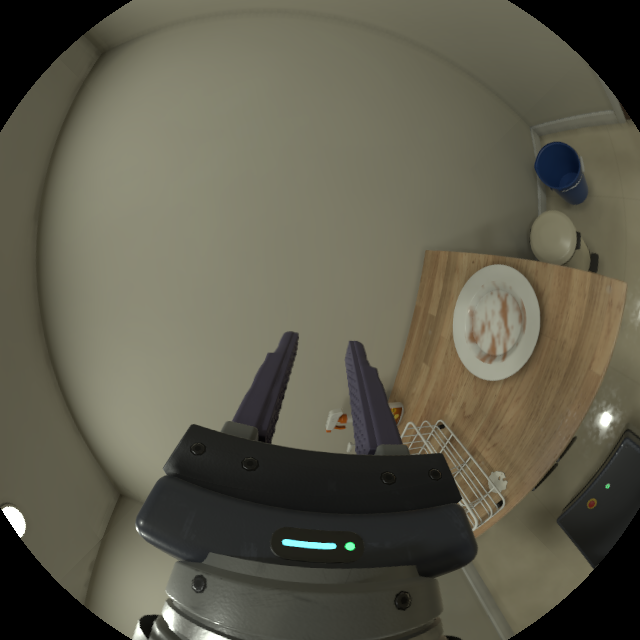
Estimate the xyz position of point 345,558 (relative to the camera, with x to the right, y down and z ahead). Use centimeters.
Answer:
(0.5, 4.7, 2.6)

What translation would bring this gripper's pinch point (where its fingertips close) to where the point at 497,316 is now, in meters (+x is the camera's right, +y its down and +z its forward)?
(0.383, -0.027, 0.211)

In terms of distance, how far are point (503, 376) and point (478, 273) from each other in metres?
0.238

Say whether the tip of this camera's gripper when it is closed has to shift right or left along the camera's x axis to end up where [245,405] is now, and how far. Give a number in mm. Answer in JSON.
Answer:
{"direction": "left", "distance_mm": 32}

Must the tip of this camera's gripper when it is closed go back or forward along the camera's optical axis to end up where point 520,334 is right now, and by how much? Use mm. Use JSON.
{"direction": "forward", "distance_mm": 145}

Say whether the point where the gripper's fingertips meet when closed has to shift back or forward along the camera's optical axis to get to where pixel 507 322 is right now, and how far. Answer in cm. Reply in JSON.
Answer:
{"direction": "forward", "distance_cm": 18.3}

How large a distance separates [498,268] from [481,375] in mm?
234

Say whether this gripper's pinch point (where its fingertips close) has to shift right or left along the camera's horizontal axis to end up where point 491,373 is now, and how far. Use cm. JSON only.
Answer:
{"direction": "right", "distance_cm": 35.8}

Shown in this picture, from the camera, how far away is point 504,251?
0.731m

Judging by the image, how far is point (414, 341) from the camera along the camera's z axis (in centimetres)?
70.7

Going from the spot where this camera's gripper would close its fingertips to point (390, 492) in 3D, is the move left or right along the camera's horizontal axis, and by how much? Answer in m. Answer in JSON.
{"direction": "right", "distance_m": 0.016}

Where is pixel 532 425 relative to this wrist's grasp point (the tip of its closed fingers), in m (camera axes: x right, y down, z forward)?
(0.397, 0.178, 0.082)

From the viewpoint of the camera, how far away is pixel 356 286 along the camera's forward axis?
672 mm

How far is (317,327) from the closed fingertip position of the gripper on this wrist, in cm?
52.4

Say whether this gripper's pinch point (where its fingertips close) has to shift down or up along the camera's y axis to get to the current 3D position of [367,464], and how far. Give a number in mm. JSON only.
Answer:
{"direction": "down", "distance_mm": 20}

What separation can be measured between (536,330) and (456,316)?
0.232m

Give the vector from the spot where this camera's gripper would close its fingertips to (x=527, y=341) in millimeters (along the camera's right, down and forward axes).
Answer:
(381, 20, 118)

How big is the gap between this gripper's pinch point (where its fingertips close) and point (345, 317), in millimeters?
535

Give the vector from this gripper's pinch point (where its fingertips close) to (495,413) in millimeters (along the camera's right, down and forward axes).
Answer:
(377, 182, 181)

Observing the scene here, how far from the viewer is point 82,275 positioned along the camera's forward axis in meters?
0.482
